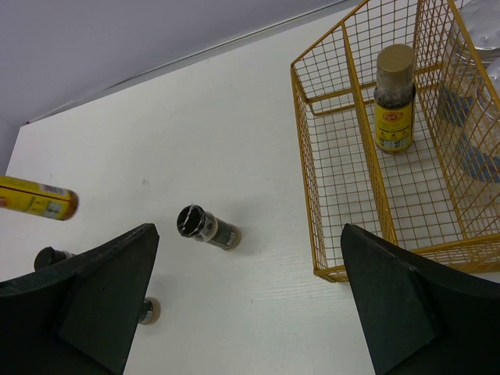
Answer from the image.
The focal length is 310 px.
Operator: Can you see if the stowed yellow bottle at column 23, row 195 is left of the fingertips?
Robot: Yes.
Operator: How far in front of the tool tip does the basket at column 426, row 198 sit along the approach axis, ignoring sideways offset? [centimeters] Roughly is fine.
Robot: 15 centimeters.
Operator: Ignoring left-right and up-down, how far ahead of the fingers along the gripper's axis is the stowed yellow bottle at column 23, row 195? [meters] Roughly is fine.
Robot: 0.15 meters.
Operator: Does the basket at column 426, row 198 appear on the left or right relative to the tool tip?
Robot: Right.
